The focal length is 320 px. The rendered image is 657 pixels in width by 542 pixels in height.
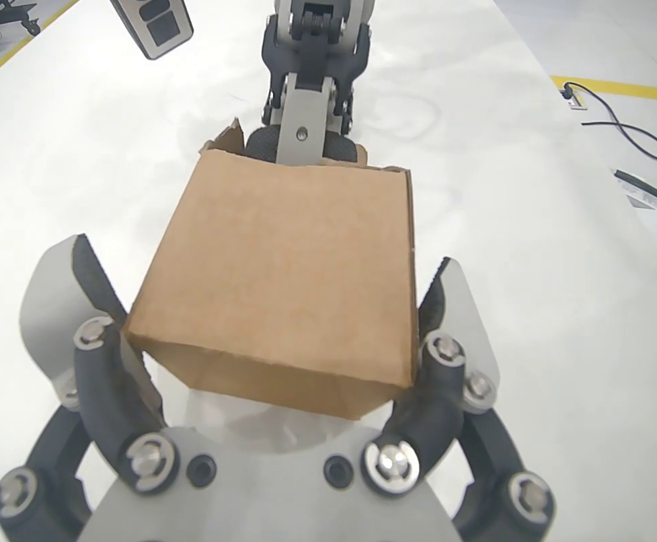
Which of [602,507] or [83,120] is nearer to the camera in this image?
[602,507]

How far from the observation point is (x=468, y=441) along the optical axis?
8.5cm

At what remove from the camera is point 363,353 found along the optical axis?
0.088 meters

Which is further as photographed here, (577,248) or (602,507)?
(577,248)

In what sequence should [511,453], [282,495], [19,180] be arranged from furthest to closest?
[19,180] → [511,453] → [282,495]

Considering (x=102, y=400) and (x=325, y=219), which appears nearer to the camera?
(x=102, y=400)

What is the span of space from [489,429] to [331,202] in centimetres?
7.6

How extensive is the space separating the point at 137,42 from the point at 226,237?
0.149 meters

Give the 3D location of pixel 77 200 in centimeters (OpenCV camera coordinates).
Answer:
(-17.7, -4.9, 19.9)

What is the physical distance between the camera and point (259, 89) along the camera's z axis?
280 millimetres

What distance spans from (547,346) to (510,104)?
225 mm

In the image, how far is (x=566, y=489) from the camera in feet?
0.491

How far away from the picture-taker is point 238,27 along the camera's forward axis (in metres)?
0.342

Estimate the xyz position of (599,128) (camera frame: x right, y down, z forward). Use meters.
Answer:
(1.017, -0.533, 1.267)

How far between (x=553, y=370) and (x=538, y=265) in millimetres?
63

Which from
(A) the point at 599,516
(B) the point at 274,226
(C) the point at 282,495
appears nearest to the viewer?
(C) the point at 282,495

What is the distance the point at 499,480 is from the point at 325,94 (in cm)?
14.3

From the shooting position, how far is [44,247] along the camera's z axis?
6.99 inches

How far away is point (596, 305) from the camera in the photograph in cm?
19.9

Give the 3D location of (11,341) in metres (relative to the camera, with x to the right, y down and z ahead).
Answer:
(-0.171, 0.040, 0.147)

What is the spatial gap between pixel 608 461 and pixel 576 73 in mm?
1886

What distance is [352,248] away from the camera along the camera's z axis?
102 mm

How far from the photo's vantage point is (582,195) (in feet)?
0.801
